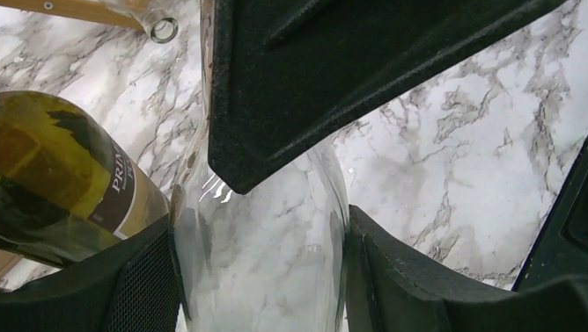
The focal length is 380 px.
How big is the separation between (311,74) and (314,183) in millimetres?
41

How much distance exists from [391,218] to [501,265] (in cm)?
9.7

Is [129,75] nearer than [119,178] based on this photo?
No

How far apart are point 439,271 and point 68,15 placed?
0.42 metres

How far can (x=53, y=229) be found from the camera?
0.16 m

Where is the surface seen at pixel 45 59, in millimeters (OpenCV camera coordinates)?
(-291, -125, 433)

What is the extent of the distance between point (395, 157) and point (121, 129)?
27.8cm

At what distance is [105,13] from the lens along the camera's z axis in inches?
15.57

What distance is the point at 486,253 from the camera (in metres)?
0.33

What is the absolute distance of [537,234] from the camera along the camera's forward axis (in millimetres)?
333

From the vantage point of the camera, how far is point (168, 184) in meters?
0.36

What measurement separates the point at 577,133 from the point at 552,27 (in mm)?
138

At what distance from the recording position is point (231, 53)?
2.98 inches

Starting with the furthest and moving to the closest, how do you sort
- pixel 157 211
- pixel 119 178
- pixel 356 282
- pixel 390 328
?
pixel 157 211
pixel 119 178
pixel 356 282
pixel 390 328

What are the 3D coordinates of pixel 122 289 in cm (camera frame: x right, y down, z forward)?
(-3.5, 2.5, 7.7)

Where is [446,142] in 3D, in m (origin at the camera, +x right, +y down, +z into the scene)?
(0.148, -0.023, 0.373)

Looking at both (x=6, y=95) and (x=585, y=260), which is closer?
(x=6, y=95)

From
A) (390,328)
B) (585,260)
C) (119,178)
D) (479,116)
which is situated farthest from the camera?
(479,116)

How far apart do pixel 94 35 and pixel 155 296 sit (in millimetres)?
449

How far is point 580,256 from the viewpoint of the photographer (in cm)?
32.4

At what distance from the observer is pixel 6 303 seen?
4.4cm

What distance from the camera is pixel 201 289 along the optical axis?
10.9cm

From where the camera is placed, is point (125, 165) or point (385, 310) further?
point (125, 165)
